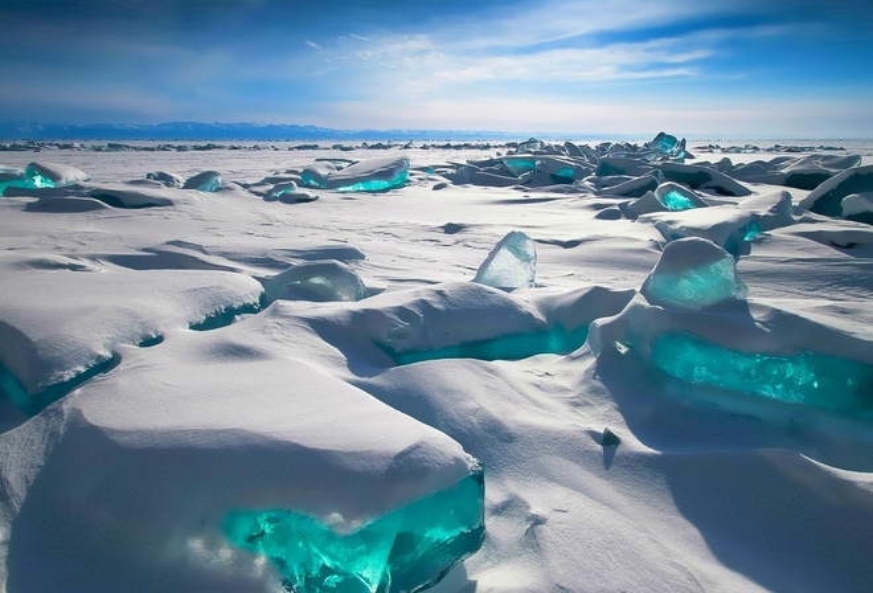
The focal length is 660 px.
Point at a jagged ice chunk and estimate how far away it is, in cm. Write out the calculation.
Position in the image: (693, 275)
Opposite edges: (643, 283), (736, 272)
Size in pixels = sqrt((736 - 643)^2 + (283 - 272)^2) = 94 px
Real size ≈ 44.9 cm
Depth = focal length * real size / size in pixels = 660 * 44.9 / 94 = 315.3 cm
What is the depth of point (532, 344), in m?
3.34
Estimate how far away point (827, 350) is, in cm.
281.2
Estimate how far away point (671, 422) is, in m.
2.74
